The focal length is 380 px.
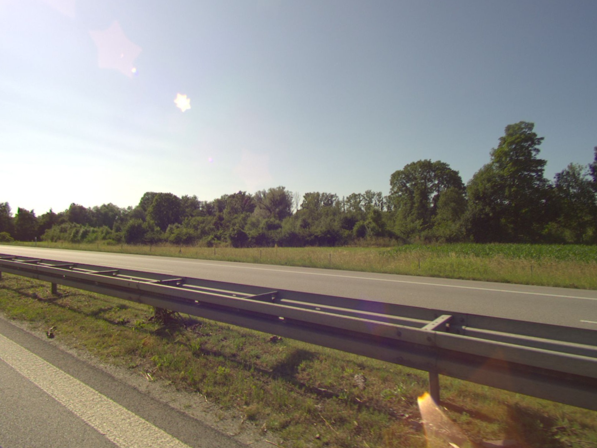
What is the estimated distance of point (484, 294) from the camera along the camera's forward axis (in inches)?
401

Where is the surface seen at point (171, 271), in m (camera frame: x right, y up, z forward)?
(-5.02, -1.82, 14.74)

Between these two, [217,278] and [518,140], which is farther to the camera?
[518,140]

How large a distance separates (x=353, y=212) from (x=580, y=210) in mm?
28805

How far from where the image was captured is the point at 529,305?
28.2 ft

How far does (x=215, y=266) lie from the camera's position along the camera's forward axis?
58.6 feet

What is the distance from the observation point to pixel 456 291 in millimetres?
10800

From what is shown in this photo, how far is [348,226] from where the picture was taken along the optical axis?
61.7 m

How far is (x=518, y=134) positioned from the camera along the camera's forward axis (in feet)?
173

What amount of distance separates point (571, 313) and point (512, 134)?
52870 millimetres

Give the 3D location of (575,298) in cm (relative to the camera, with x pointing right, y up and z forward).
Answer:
(658, -174, 983)

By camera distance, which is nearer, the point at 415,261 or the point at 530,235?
the point at 415,261

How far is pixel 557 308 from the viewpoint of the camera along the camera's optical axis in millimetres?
8310

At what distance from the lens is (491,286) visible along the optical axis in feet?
40.1

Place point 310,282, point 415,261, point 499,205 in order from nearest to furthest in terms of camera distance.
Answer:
point 310,282 → point 415,261 → point 499,205

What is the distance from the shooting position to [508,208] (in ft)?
169

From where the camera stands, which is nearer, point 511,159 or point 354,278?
point 354,278

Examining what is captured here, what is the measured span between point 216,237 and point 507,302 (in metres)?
65.5

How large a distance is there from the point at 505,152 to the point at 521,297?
48.9 meters

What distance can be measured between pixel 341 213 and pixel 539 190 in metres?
26.1

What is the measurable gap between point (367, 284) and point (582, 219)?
49.2m

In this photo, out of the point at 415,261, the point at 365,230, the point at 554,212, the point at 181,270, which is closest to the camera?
the point at 181,270

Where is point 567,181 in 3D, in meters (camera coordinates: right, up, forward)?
(33.94, 5.28, 51.92)
